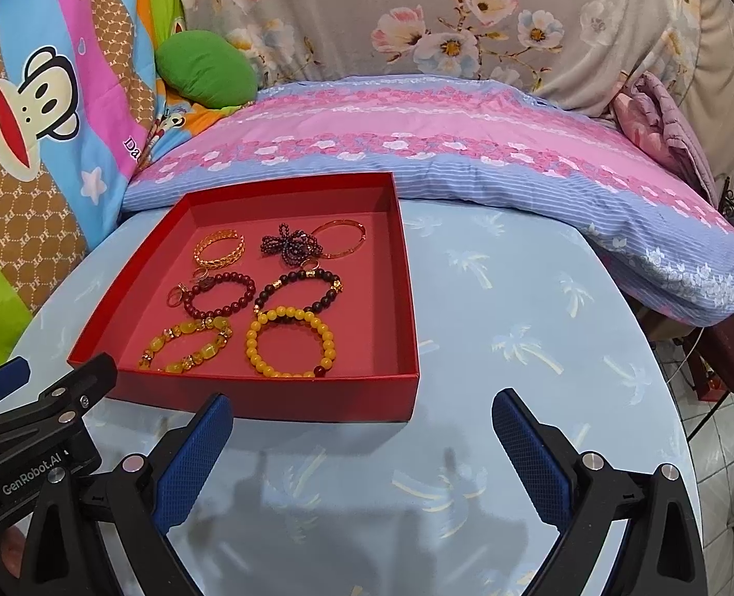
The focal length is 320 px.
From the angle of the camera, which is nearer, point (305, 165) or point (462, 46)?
point (305, 165)

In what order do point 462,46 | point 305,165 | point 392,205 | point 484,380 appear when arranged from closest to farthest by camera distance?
point 484,380 < point 392,205 < point 305,165 < point 462,46

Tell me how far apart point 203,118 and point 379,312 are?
28.67 inches

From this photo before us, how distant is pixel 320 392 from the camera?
0.149m

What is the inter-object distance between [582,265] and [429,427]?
235 millimetres

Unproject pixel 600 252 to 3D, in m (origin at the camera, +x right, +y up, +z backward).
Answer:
(0.331, 0.067, -0.364)

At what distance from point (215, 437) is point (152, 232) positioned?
10.34 inches

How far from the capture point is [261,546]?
0.124m

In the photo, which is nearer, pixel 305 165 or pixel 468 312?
pixel 468 312

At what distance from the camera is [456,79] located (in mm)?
854

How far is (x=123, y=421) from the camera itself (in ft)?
0.565

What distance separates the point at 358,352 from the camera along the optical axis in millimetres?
213

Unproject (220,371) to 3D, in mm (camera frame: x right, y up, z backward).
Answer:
(-102, -51, -203)

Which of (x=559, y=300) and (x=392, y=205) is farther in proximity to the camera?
(x=392, y=205)

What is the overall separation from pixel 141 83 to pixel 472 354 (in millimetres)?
787

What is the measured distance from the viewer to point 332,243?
0.305 m

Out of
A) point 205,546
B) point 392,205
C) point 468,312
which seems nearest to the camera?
point 205,546

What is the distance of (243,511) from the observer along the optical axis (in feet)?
0.454

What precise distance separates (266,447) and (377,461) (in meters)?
0.065

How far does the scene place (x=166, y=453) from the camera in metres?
0.065

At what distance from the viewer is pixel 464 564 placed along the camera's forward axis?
0.114m

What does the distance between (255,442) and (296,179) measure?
0.838 ft

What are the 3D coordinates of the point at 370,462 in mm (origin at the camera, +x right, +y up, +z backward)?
(2, -90, -160)
